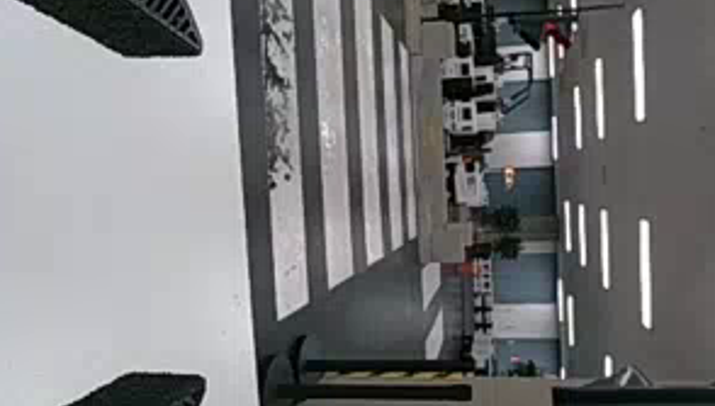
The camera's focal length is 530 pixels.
Tell me the distance between the camera and the spot at (273, 190). Round it. Write numbers in words.
Two hundred fifty-two centimetres.
What is the range offset of the spot at (502, 154) behind the spot at (66, 309)? Round it. Write numbers in words.
One thousand one hundred five centimetres.
Estimate how far from the lens the spot at (672, 49) is. Round it. Write numbers in words.
Four hundred seventy-nine centimetres.
Am I right that the spot at (273, 120) is closer to the camera than the spot at (10, 40), or not?
No.
